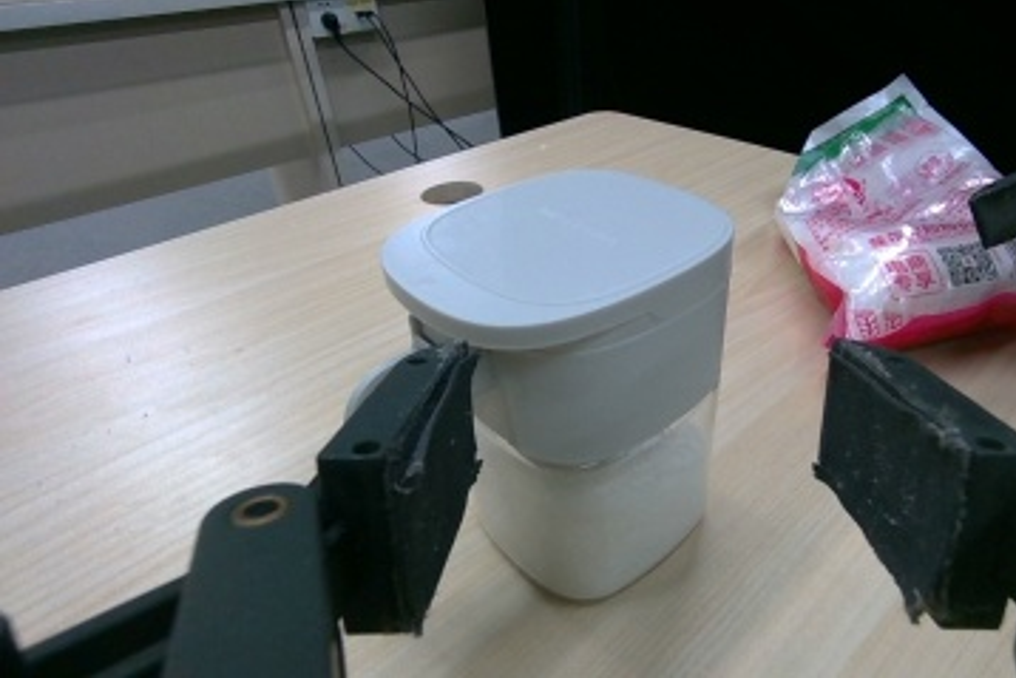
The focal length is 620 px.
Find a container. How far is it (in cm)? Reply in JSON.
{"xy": [566, 273], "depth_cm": 14.7}
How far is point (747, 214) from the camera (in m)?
0.44
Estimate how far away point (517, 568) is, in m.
0.21
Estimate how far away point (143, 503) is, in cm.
23.7
